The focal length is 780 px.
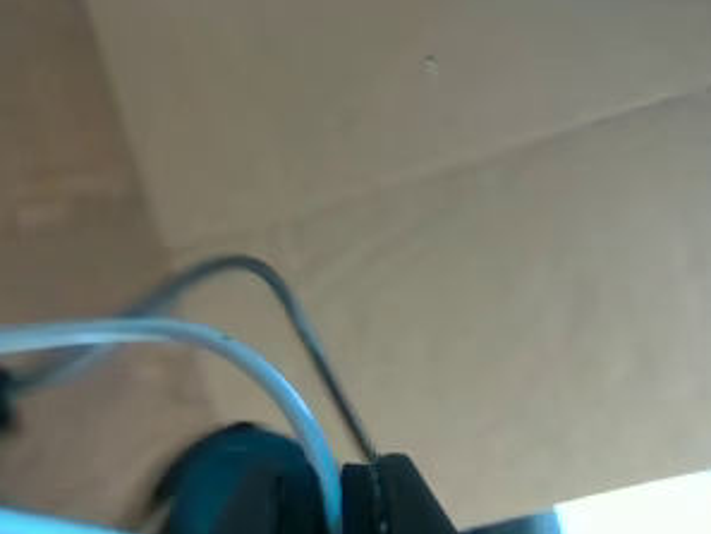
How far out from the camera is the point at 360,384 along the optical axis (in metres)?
0.90

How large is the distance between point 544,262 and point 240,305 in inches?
13.67

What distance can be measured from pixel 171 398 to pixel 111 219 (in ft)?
0.67

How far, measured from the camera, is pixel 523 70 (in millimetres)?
820

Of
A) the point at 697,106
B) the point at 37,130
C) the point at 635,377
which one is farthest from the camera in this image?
the point at 635,377

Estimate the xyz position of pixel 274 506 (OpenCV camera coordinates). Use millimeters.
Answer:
(-8, 24, 81)

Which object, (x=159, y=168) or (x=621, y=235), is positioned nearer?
(x=621, y=235)

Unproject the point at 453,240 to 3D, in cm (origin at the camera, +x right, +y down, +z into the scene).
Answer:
(10.7, -3.0, 86.2)

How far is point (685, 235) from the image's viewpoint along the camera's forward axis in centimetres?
82.8

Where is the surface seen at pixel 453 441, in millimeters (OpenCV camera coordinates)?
(110, 197, 899)

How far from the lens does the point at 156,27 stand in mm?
875

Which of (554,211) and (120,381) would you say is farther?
(554,211)

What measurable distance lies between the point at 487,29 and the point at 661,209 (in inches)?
10.39

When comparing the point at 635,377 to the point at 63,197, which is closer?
the point at 63,197

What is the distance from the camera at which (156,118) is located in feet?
2.92

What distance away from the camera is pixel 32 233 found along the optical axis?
660 mm

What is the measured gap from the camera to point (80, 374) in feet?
2.23

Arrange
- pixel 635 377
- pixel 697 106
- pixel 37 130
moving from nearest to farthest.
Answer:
pixel 37 130 → pixel 697 106 → pixel 635 377

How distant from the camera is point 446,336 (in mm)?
881

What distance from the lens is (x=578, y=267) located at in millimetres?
848

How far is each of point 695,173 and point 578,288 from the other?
169 mm

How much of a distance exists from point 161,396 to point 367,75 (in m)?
0.41

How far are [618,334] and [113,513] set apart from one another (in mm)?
542
